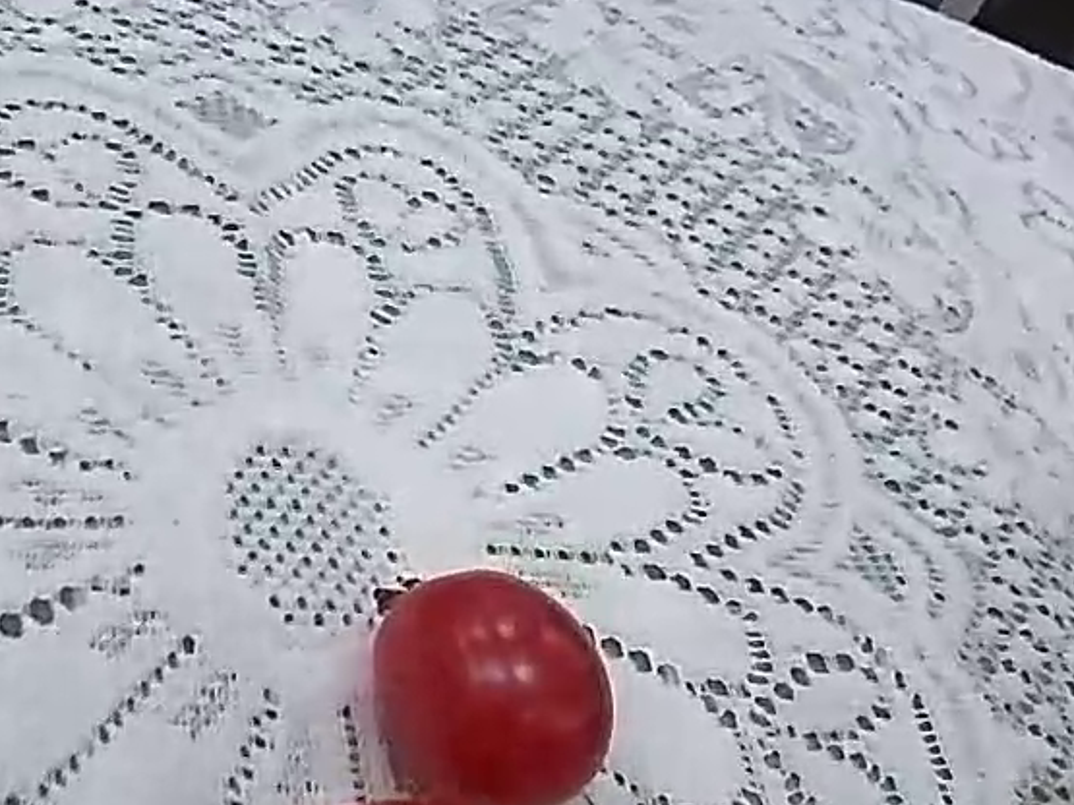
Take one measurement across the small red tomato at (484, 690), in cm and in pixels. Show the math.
Actual size: about 3.0 cm
Endpoints: (378, 690), (610, 690)
Size in the image = 610 - 378 = 232 px
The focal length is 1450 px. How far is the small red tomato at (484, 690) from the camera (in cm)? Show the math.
Distance = focal length * actual size / size in the image = 1450 * 3.0 / 232 = 18.8 cm
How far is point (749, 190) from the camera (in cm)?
34.4
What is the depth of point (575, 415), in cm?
26.2
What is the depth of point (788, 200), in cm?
34.9
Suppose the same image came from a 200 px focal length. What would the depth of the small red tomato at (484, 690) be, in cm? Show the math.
Distance = focal length * actual size / size in the image = 200 * 3.0 / 232 = 2.6 cm
